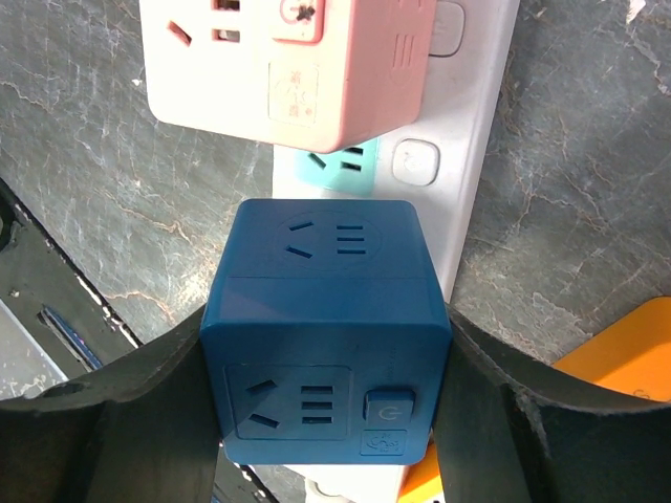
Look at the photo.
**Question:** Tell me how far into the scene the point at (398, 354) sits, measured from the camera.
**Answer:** ~4.3 in.

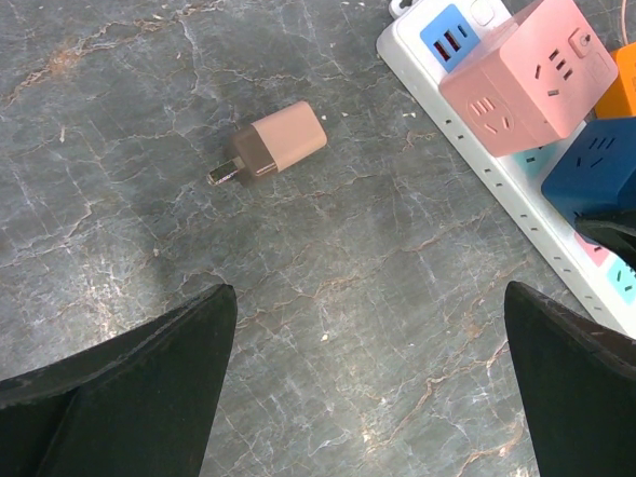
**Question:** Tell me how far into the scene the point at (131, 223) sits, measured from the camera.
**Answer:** ~10.0 in.

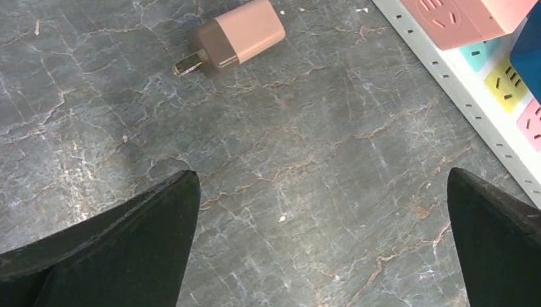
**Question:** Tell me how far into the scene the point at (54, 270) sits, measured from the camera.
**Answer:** ~3.0 in.

